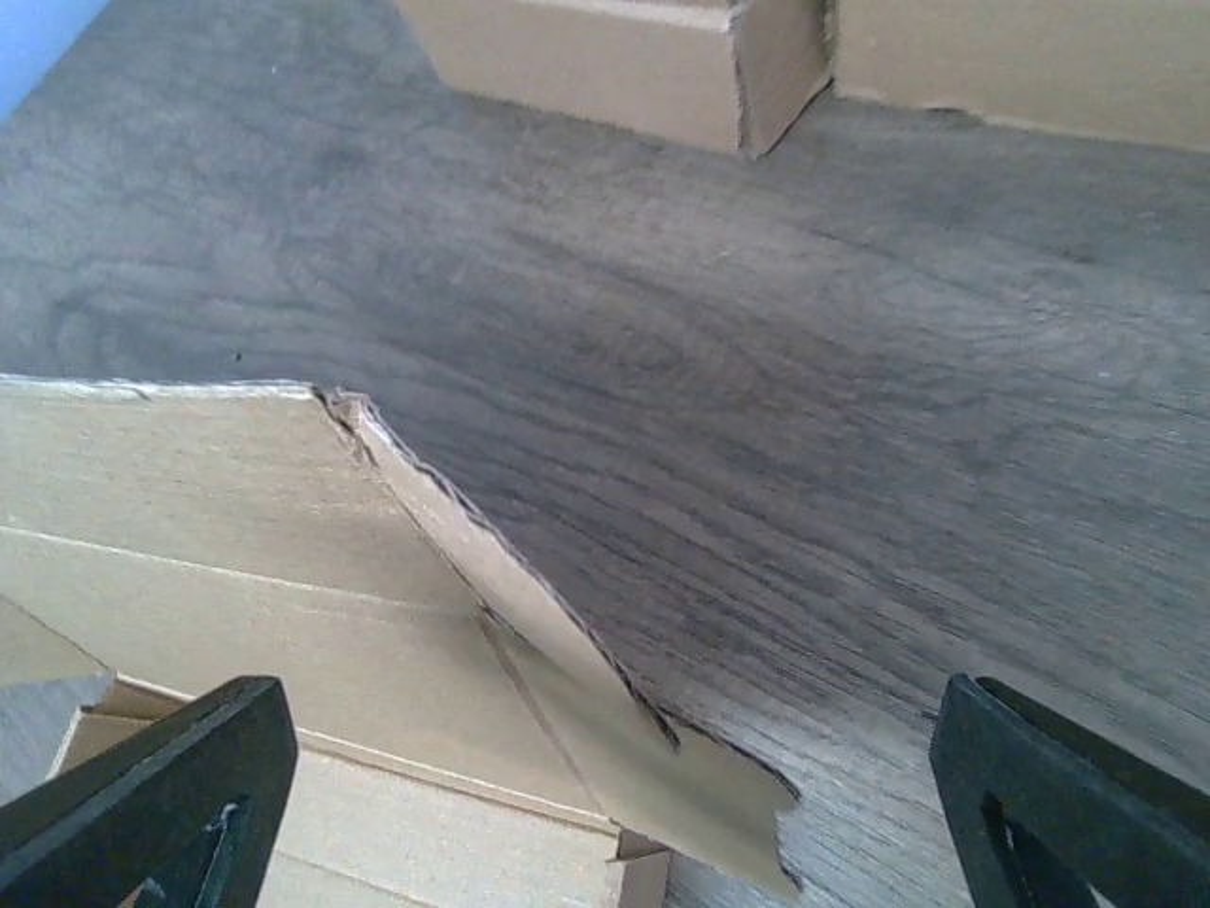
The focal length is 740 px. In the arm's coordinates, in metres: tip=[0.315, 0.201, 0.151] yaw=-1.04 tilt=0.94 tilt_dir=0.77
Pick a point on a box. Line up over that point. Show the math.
Box: at (708, 74)
Going straight down, the gripper lands at: (753, 777)
Offset right in the image ≈ 0.009 m, ignoring height (the point only appears left of the landing spot because of the viewpoint)
Offset up in the image ≈ 0.233 m
Image right, in the arm's axes = (cos(yaw), sin(yaw)) = (cos(-1.04), sin(-1.04)) = (0.506, -0.862)
Image up, in the arm's axes = (-sin(yaw), cos(yaw)) = (0.862, 0.506)
Move = offset right × image right + offset up × image up = 0.009 × (0.506, -0.862) + 0.233 × (0.862, 0.506) = (0.205, 0.110) m
Target = tip + move = (0.315, 0.201) + (0.205, 0.110) = (0.520, 0.311) m
Distance to move = √(0.205² + 0.110²) = 0.233 m
Lined up to begin with (within 0.02 m)? 0.233 ≥ 0.02, so no
